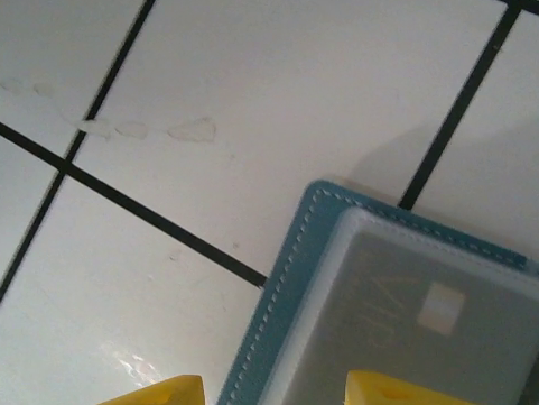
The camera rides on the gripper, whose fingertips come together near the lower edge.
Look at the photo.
Which direction and how far sideways to align the fingertips with the card holder at pixel (284, 281)?
The side offset from the fingertips to the card holder at pixel (284, 281) works out to 3 millimeters to the right.

how much to move the arm left or right and up or down so it lines up with the greyish card at pixel (453, 332)
For a straight-on approach to the greyish card at pixel (453, 332), shift the end effector 44 millimeters to the right and 3 millimeters up.

The greyish card at pixel (453, 332) — how far ahead of the fingertips along the approach axis?
Ignoring sideways offset, the greyish card at pixel (453, 332) is ahead of the fingertips along the tool axis by 17 millimeters.

What is the forward (approach-axis) distance from the jaw tips to the card holder at pixel (284, 281)?
The approach depth from the fingertips to the card holder at pixel (284, 281) is about 33 millimeters.

